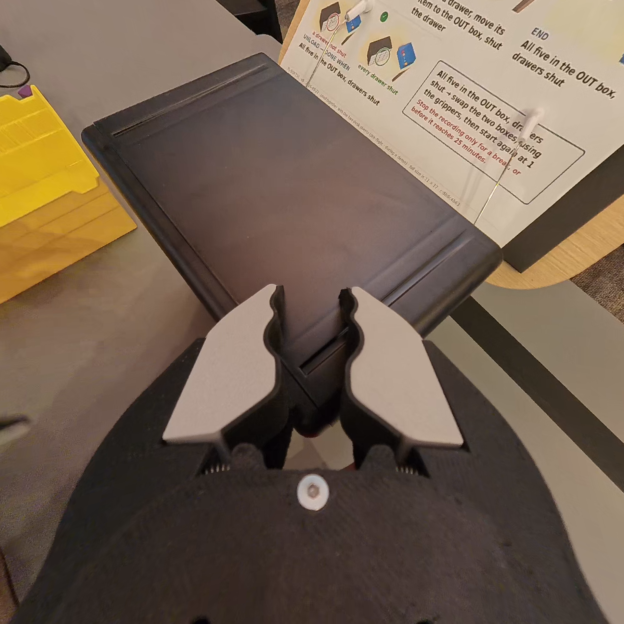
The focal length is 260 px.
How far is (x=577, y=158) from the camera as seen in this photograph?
175 millimetres

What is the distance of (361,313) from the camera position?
10.6cm

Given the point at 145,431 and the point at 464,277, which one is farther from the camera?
the point at 464,277

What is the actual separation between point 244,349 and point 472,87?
256mm

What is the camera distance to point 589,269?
47.85 inches

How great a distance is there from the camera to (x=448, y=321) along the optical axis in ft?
1.216

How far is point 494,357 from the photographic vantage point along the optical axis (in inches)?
13.94

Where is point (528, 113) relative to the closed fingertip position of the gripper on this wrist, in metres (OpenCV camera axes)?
(0.152, -0.130, 0.041)

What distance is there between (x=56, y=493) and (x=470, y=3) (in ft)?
1.945

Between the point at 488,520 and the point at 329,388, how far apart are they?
0.086 m

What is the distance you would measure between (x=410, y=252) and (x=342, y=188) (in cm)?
6.2

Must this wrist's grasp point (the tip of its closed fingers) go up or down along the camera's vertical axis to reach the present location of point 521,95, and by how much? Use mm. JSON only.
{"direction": "up", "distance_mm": 142}

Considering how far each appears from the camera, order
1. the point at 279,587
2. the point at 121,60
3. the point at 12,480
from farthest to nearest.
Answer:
the point at 121,60, the point at 12,480, the point at 279,587

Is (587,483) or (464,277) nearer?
(464,277)

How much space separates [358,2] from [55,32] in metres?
0.806

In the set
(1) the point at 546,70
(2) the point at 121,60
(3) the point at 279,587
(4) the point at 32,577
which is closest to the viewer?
(3) the point at 279,587

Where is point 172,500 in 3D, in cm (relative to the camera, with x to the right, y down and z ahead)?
(-2.5, 3.4, 4.8)

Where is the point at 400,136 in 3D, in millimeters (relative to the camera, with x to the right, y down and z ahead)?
(76, -152, 227)

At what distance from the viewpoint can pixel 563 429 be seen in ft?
1.064

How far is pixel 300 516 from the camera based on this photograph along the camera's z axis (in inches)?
1.81

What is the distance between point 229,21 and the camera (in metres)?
0.617

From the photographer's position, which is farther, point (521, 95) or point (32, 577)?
point (32, 577)

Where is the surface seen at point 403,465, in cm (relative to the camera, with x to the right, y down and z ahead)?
(2.3, 3.8, 6.5)

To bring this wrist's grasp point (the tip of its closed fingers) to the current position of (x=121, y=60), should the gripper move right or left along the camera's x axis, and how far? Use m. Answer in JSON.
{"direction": "left", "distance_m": 0.408}

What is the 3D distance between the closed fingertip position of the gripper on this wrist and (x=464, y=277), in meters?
0.090

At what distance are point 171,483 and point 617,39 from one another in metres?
0.309

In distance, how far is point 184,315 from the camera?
0.367 m
